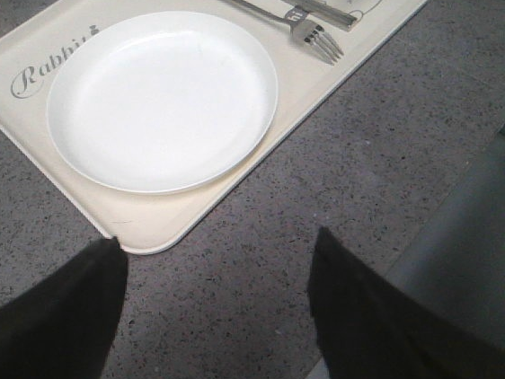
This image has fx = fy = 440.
In the camera's frame, what displacement brings the fork at (308, 32) to where the white plate at (166, 99) is? Give left/right, up/down and forward/back. [centimetres]
11.9 centimeters left / 5.7 centimeters down / 0.7 centimeters back
Is the width of the white plate at (166, 99) small enough for fingers that open to 40 centimeters? Yes or no?
yes
